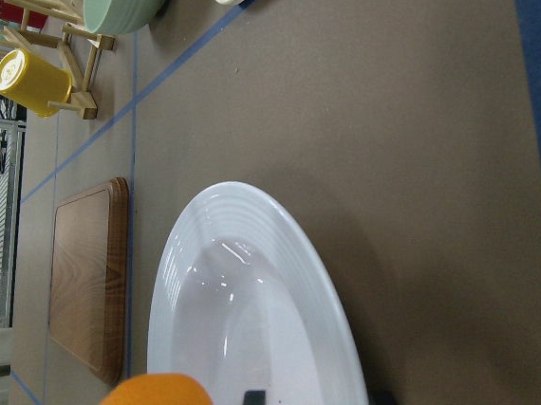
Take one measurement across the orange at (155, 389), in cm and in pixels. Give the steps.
Actual size ≈ 4.3 cm
Edges: (115, 389), (203, 389)
Size in pixels = 203 − 115 = 88 px
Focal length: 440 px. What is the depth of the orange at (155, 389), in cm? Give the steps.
Distance = focal length × actual size / size in pixels = 440 × 4.3 / 88 = 21.5 cm
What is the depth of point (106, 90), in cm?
56.9
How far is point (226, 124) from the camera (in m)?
0.32
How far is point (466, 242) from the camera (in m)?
0.17
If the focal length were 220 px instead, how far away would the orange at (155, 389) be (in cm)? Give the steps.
Distance = focal length × actual size / size in pixels = 220 × 4.3 / 88 = 10.8 cm
